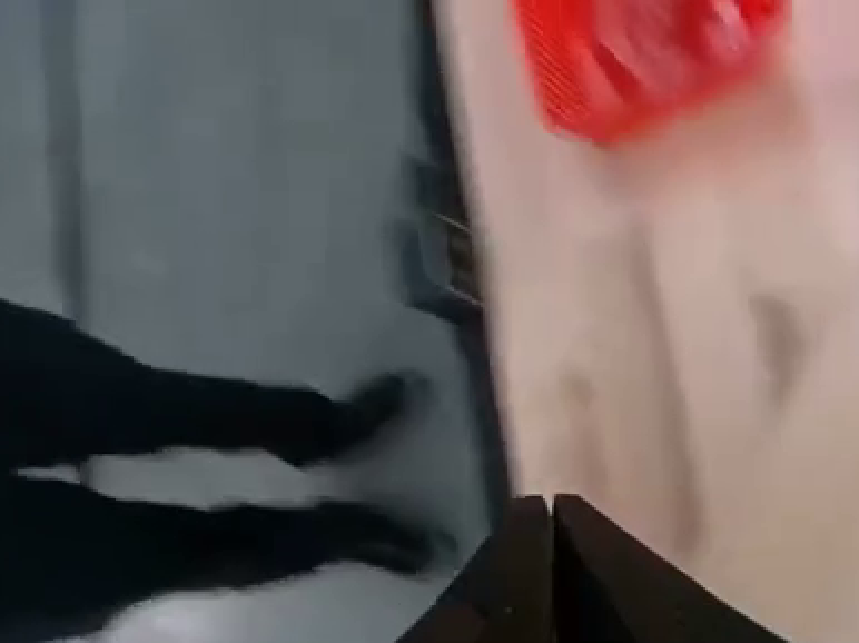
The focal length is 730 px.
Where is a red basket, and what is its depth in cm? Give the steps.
Pixel: (633, 58)
Edge pixels: (532, 72), (746, 72)
Size in pixels = 746 - 532 = 214 px
True size: about 10.6 cm
Distance = focal length * true size / size in pixels = 730 * 10.6 / 214 = 36.2 cm
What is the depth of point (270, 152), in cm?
157.6
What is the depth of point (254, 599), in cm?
150.4
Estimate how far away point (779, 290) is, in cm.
34.2
